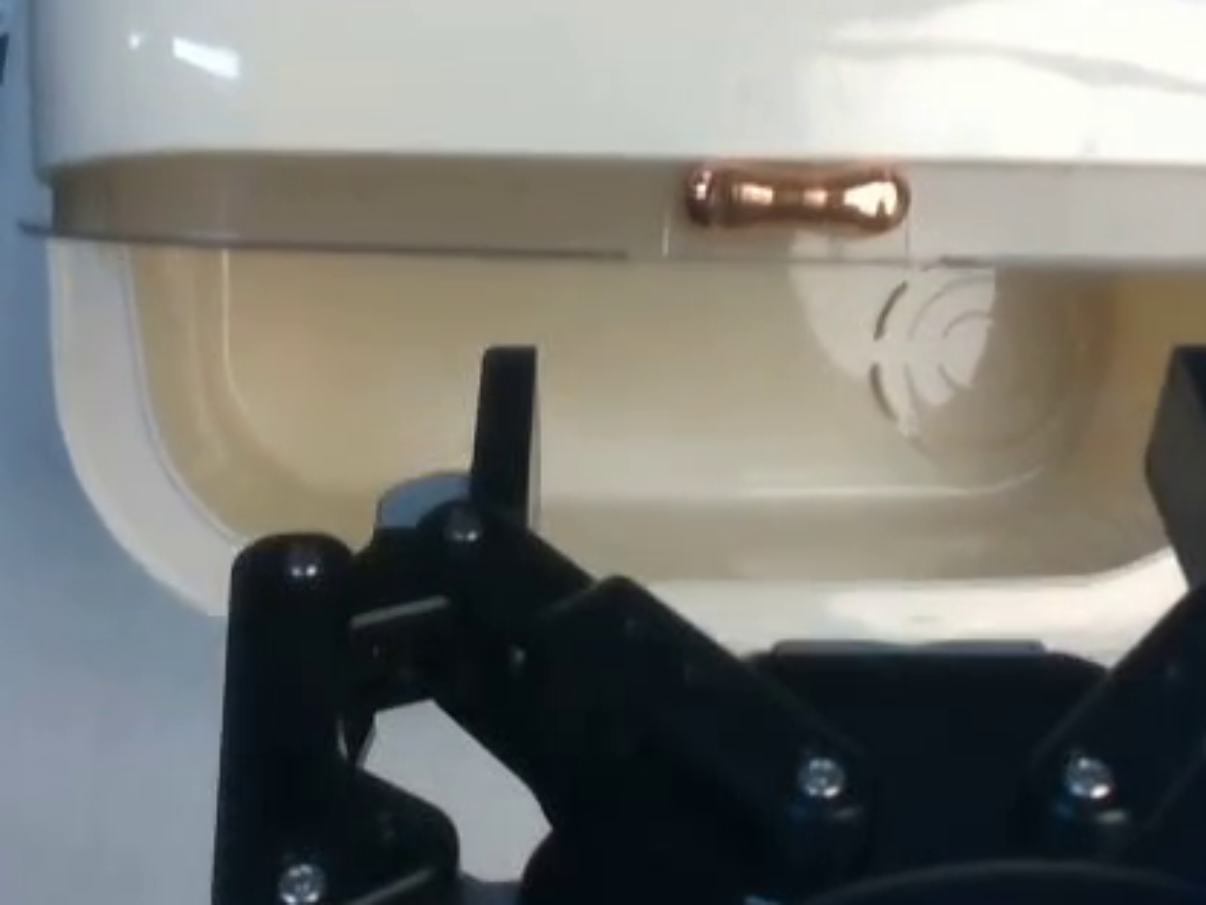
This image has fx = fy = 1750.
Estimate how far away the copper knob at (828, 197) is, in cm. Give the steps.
Physical span ≈ 4.3 cm
Endpoints: (683, 190), (908, 202)
Apparent span = √((908 - 683)² + (202 - 190)²) = 225 px
Depth = focal length · physical span / apparent span = 1750 · 4.3 / 225 = 33.4 cm
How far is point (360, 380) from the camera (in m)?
0.604
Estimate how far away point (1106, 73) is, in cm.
33.8
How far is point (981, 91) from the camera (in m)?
0.336
